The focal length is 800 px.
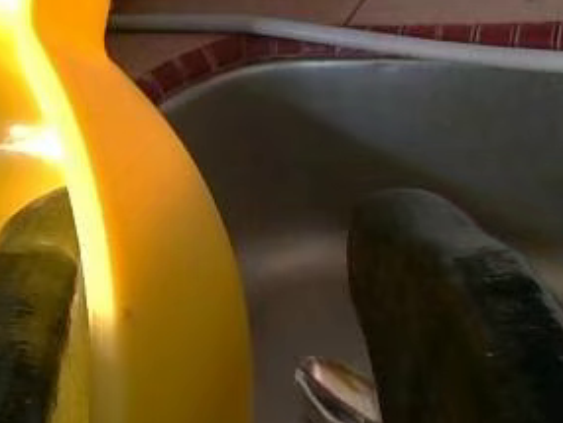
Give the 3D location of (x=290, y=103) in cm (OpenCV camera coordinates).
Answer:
(0.4, -6.3, 46.1)

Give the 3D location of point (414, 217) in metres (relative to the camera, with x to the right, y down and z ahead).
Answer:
(0.014, 0.001, 0.088)

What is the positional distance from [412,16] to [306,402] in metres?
0.218

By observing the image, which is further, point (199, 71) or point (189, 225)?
point (199, 71)

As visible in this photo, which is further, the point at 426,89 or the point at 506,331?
the point at 426,89

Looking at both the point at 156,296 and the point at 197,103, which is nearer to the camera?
the point at 156,296

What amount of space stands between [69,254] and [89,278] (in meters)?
0.017

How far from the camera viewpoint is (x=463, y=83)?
1.364 ft

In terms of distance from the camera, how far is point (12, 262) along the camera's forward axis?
7.6cm

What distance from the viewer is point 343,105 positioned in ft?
1.484

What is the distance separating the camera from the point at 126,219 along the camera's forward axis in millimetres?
68

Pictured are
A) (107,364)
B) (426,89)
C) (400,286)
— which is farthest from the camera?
(426,89)

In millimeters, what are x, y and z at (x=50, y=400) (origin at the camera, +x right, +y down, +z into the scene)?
(-19, 15, 64)

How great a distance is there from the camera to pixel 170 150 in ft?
0.272

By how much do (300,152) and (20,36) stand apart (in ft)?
1.325

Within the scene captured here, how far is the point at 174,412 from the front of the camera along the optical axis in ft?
0.232

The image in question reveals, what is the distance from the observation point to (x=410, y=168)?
46.1cm

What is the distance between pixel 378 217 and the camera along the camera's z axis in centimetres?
9.3

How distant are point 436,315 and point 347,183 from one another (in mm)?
407

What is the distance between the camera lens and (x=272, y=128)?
469 mm

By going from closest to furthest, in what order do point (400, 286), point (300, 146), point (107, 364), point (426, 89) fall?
point (107, 364)
point (400, 286)
point (426, 89)
point (300, 146)

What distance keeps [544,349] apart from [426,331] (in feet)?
0.043

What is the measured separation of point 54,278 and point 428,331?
1.42 inches
